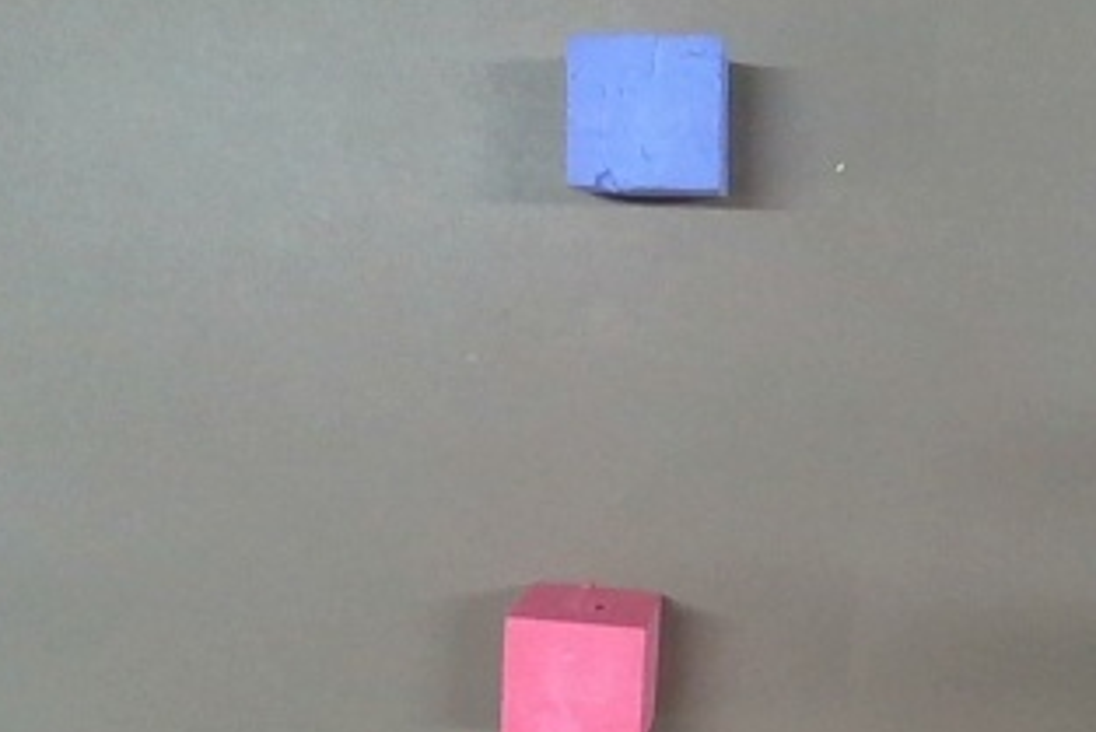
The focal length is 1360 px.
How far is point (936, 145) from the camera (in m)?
0.588
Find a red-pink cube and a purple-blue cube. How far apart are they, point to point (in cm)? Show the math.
Red-pink cube: pixel (579, 674), depth ≈ 57.4 cm
Purple-blue cube: pixel (653, 113), depth ≈ 53.4 cm
Offset in the image plane ≈ 22.8 cm
Depth offset = 57.4 − 53.4 = 4.0 cm
Total distance = √(offset in the image plane² + depth offset²) = √(22.8² + 4.0²) = 23.1 cm
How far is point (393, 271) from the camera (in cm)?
60.6
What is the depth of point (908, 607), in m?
0.623
